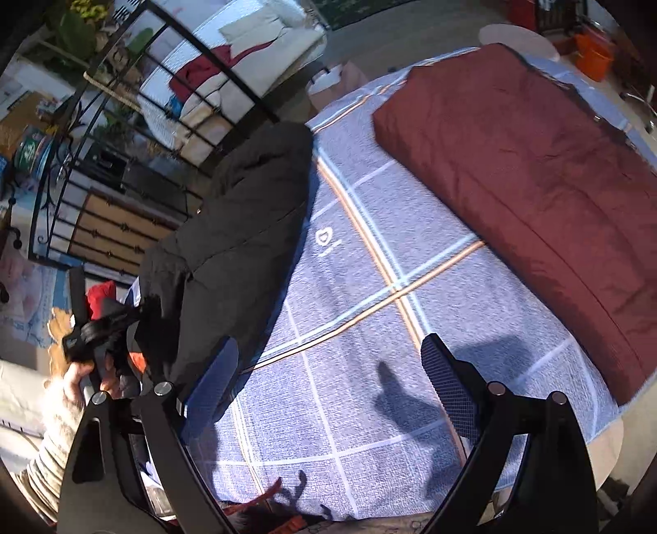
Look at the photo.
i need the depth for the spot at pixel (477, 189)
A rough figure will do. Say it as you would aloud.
twenty-two centimetres
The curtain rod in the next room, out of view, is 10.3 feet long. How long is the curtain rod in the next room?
The curtain rod is 10.3 feet long.
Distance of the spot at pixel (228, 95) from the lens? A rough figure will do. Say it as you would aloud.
one hundred thirteen centimetres
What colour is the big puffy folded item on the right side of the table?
It is dark maroon.
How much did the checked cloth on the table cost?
I can't tell its price from the photo.
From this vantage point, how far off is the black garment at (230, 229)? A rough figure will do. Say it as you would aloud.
thirty-seven centimetres
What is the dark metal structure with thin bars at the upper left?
A metal railing
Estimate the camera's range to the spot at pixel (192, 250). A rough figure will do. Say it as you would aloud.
forty-two centimetres
